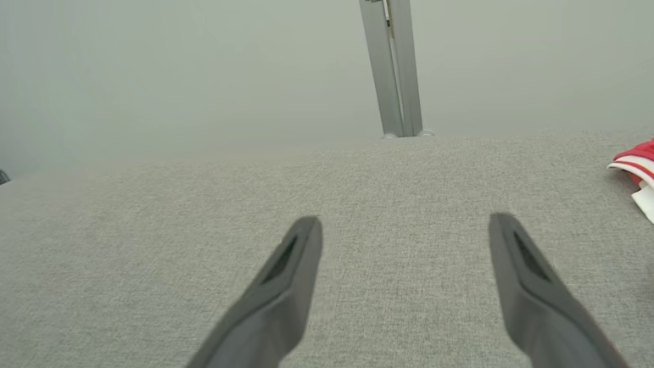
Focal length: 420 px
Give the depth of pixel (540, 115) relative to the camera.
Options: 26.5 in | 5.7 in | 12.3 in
26.5 in
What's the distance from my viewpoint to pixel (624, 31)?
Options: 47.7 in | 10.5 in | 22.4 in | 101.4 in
22.4 in
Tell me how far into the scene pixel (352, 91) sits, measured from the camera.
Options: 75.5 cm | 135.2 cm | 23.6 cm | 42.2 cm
75.5 cm
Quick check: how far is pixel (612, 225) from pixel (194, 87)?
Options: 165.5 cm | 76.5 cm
76.5 cm
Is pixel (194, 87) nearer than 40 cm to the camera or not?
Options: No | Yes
No
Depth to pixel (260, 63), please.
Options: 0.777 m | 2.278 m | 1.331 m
0.777 m
